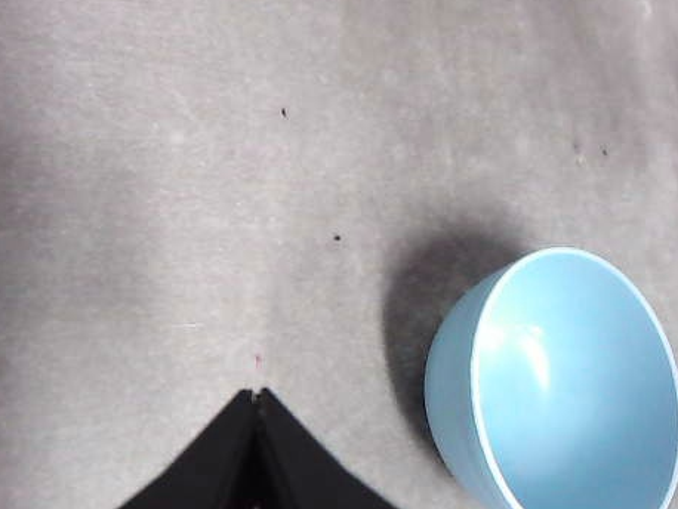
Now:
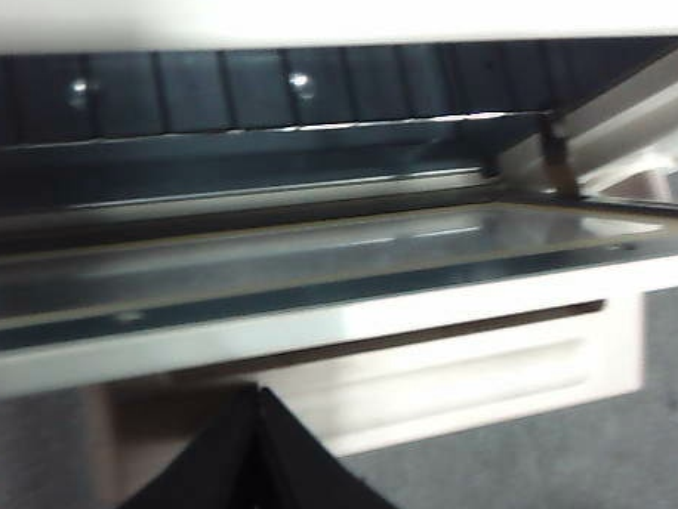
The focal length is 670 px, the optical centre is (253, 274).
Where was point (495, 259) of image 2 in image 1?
out of view
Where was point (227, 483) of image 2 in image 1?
on the gripper
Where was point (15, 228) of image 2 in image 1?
out of view
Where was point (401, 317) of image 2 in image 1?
out of view
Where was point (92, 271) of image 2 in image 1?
out of view
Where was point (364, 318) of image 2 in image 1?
out of view
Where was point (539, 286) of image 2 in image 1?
out of view
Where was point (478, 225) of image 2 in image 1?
out of view
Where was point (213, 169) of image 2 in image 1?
out of view
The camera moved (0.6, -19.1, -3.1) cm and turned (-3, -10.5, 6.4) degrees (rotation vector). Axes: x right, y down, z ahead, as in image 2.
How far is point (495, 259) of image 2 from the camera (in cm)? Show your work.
Same point in image 1: out of view, so can't triangulate
Depth ≈ 17.1 cm
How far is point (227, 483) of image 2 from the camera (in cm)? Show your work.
Same point in image 1: it moves with the camera, so can't triangulate
Depth ≈ 9.3 cm
